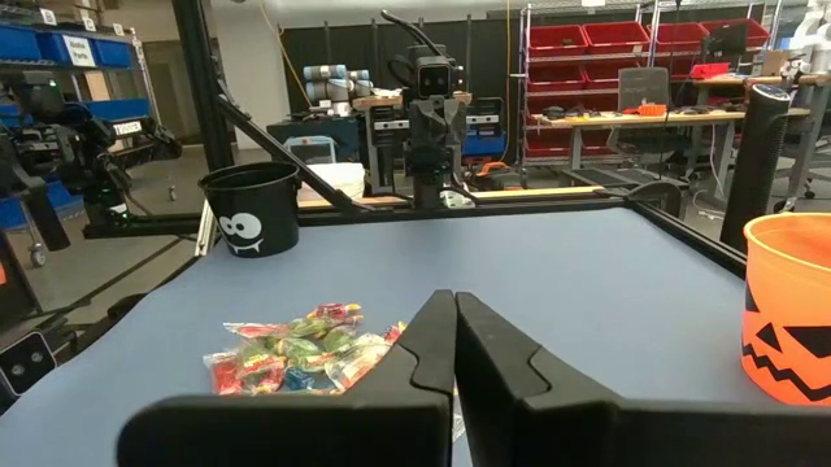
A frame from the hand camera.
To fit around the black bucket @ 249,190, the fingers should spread 4.6 in.
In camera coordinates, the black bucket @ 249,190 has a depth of 23.1 in.
